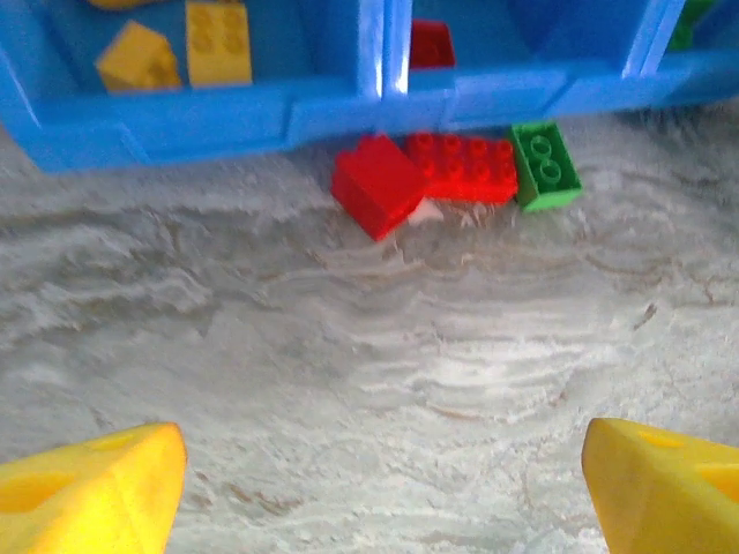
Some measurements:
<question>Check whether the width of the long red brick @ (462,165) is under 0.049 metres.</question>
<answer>Yes.</answer>
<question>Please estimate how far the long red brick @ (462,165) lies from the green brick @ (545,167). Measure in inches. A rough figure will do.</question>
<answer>Around 2 inches.</answer>
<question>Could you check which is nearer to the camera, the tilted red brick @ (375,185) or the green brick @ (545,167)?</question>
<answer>The tilted red brick.</answer>
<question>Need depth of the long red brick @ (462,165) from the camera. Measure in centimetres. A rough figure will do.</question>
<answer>Around 25 centimetres.</answer>
